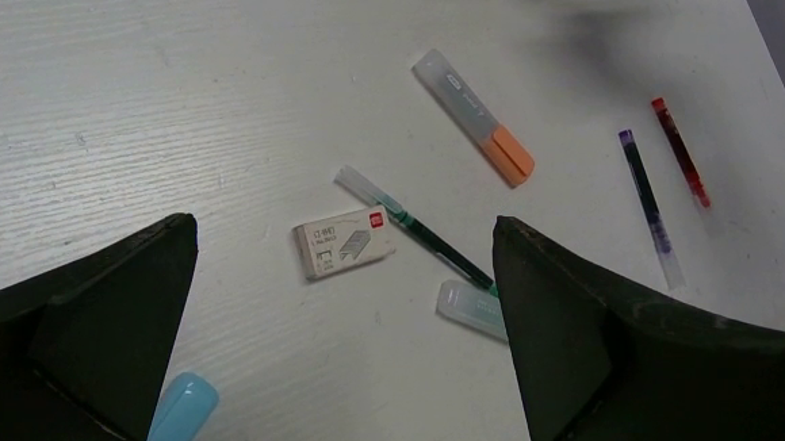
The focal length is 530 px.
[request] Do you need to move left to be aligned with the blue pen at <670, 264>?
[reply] no
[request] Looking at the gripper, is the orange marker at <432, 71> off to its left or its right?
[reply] Easy: right.
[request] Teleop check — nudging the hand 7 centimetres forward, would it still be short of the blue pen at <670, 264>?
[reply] yes
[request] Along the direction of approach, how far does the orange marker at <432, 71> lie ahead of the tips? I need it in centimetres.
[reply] 20.8 centimetres in the pointing direction.
